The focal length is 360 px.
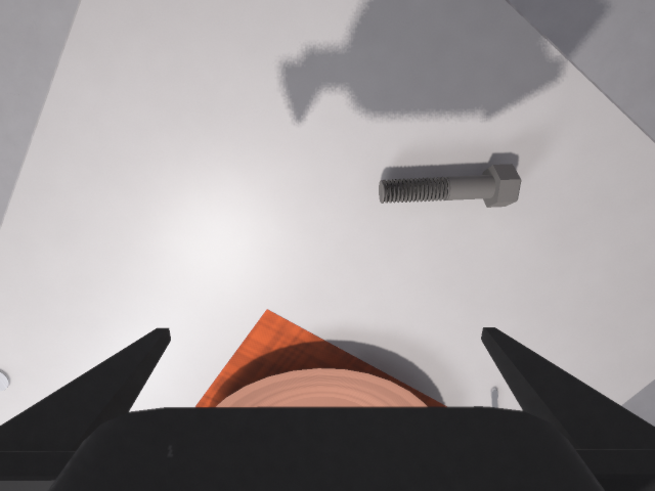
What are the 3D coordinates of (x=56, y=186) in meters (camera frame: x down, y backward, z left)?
(-0.039, -0.236, 0.179)

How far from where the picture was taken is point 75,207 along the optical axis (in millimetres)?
242

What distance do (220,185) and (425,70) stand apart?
14.9 centimetres

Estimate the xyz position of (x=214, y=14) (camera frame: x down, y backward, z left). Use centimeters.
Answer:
(-13.1, -20.2, 6.4)

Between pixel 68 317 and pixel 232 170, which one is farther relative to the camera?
pixel 68 317

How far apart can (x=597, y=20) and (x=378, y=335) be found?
4.204 feet

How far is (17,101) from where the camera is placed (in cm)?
105.8

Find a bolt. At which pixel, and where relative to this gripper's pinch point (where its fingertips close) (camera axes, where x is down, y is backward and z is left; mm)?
(485, 186), offset (-68, -105, -101)

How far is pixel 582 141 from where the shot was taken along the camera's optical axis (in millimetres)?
239

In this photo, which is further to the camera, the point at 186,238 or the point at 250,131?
the point at 186,238

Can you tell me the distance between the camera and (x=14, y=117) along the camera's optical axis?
3.523ft

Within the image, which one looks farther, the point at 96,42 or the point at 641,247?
the point at 641,247

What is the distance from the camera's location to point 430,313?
28.8 cm

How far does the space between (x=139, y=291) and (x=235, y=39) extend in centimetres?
18.8

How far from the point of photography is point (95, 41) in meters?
0.204

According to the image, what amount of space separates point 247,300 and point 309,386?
0.299 feet

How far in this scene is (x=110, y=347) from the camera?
0.288m

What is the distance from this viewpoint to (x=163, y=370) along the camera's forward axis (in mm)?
299
